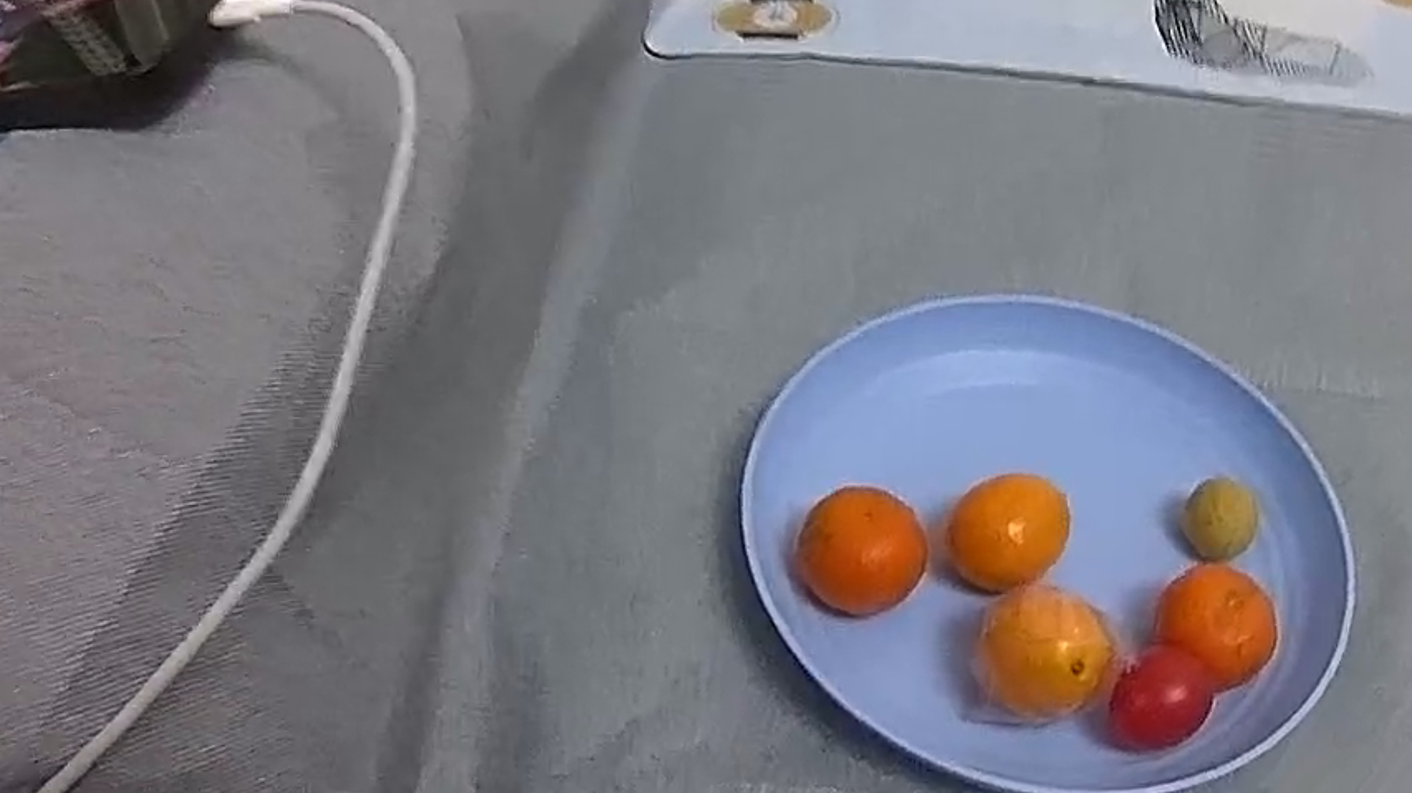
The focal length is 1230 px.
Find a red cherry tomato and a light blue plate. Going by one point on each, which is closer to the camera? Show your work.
Red cherry tomato: pixel (1161, 696), depth ≈ 32.8 cm
Light blue plate: pixel (939, 398), depth ≈ 41.5 cm
Comparison: 32.8 < 41.5
Closer to the camera: red cherry tomato
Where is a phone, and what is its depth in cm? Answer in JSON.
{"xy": [85, 45], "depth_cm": 26.2}
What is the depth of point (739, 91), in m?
0.547
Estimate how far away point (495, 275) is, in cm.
39.0
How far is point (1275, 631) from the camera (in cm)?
34.8
